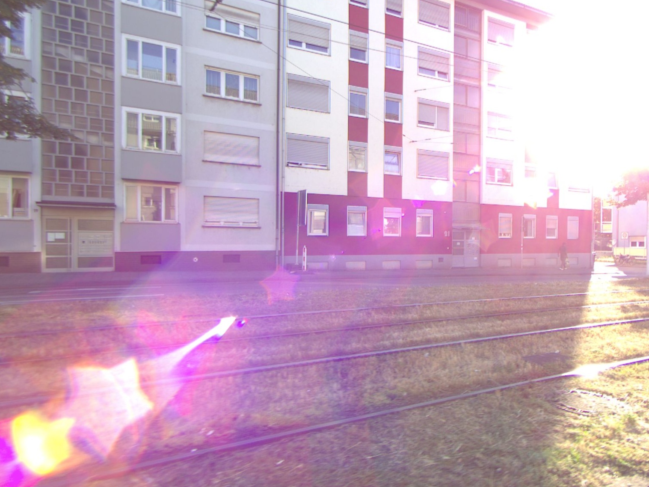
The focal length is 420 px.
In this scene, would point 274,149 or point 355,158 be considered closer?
point 274,149

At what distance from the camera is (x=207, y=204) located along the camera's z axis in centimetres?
1906

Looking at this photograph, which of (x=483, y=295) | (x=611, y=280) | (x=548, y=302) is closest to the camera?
(x=548, y=302)

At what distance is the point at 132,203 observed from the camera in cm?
1884

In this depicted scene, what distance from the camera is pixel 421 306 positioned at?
8.38m

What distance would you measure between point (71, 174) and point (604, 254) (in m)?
46.7

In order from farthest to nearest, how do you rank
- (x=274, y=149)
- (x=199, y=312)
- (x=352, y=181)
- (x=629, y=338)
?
(x=352, y=181) > (x=274, y=149) > (x=199, y=312) > (x=629, y=338)

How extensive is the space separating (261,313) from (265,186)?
13.1 meters

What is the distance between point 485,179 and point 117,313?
2294 centimetres

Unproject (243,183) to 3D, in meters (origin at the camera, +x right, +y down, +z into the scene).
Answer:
(-3.68, -2.64, 19.59)

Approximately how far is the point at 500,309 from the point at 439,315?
1.59 m

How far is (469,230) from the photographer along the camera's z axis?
25.0 metres

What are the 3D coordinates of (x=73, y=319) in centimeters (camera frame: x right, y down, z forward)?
(-400, 116, 706)

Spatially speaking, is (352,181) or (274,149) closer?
(274,149)

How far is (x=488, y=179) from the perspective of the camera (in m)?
25.4

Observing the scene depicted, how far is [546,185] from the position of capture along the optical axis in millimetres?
27283

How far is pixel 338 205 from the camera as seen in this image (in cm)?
2151

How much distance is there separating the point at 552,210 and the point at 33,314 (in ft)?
94.5

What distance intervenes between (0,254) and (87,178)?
153 inches

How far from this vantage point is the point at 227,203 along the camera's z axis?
1943 centimetres

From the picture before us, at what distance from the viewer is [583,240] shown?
29.0 meters

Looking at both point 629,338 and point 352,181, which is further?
point 352,181

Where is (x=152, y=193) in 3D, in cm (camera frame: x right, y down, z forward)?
(-722, -203, 1830)
